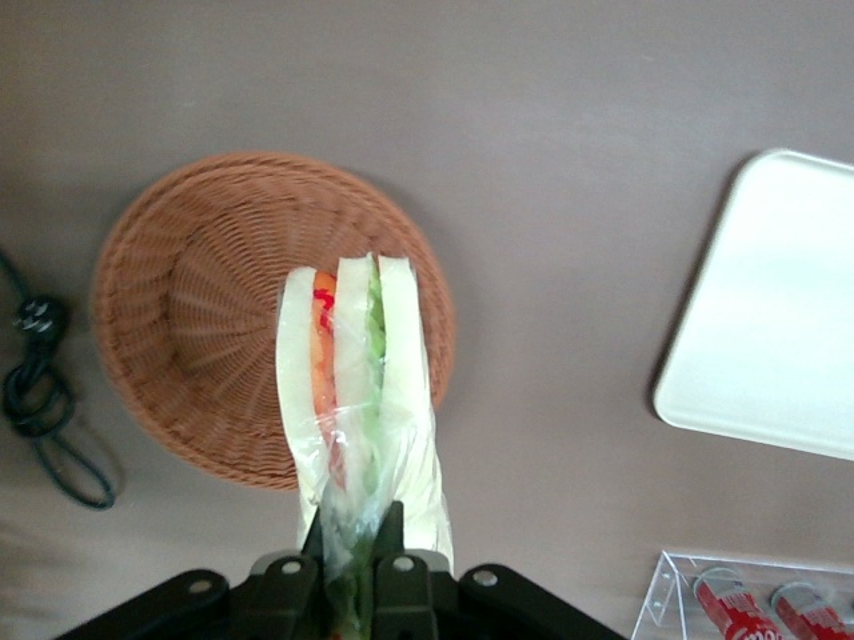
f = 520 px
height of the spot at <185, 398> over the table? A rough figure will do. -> 2cm
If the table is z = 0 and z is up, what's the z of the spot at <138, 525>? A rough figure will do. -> 0cm
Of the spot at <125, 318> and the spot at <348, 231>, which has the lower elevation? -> the spot at <348, 231>
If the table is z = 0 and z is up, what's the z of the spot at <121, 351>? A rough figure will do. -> 5cm
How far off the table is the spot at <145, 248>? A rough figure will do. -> 4cm
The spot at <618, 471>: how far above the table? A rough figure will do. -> 0cm
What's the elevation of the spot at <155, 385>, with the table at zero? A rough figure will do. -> 3cm
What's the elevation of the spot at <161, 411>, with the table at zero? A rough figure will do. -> 4cm
